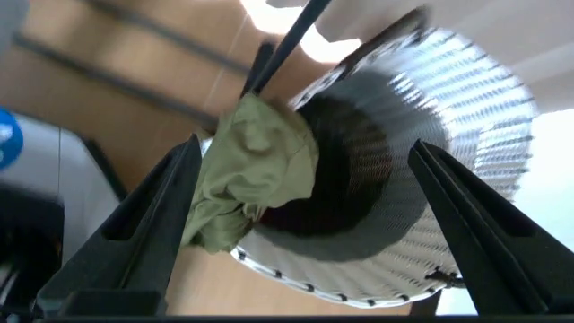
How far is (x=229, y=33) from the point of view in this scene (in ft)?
2.303

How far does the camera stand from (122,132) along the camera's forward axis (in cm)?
64.0

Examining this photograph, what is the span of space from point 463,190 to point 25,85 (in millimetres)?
787

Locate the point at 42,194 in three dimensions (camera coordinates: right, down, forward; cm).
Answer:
(-37.7, 4.9, 43.9)

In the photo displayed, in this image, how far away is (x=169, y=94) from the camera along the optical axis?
67.0cm

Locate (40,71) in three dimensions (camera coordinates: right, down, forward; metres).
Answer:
(-0.512, -0.191, 0.590)

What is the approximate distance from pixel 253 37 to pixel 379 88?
0.346 meters

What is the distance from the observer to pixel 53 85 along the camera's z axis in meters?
0.600

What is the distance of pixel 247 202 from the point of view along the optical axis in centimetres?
29.8

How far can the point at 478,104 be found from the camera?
522 mm

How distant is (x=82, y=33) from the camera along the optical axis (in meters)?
0.601

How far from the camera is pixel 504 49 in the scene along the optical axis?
2.085 ft

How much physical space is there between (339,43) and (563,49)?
1.522 feet

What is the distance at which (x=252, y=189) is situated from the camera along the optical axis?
291 mm

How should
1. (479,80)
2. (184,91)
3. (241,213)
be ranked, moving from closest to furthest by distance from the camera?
(241,213) < (479,80) < (184,91)

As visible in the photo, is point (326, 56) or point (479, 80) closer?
point (479, 80)

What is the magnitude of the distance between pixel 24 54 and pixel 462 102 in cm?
87.1

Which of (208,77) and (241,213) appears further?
(208,77)

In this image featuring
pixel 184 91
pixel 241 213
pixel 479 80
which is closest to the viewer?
pixel 241 213

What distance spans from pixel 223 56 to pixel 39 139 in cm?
41.6

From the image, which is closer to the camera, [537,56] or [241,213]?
[241,213]

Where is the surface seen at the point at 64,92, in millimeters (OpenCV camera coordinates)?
(-477, -150, 609)

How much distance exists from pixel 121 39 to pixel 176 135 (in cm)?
23.5
